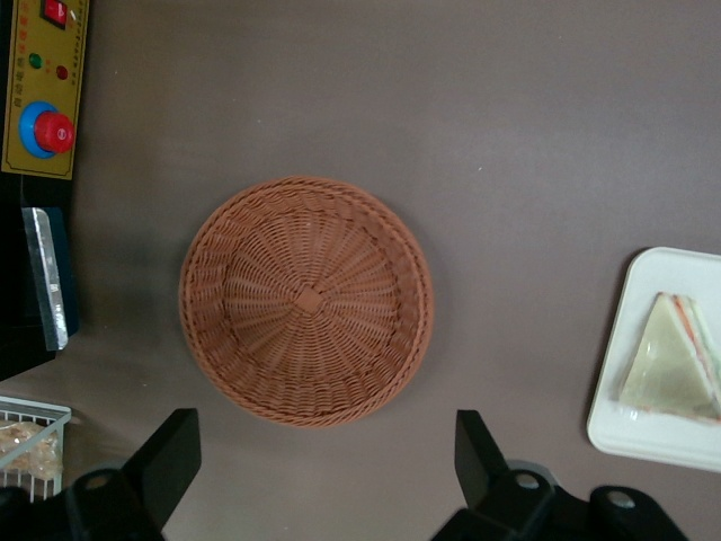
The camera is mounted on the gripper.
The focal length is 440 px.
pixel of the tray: (647, 434)
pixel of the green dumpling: can't see any green dumpling
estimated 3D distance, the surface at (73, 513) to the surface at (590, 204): 55.2 centimeters
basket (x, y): (306, 299)
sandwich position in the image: (676, 362)
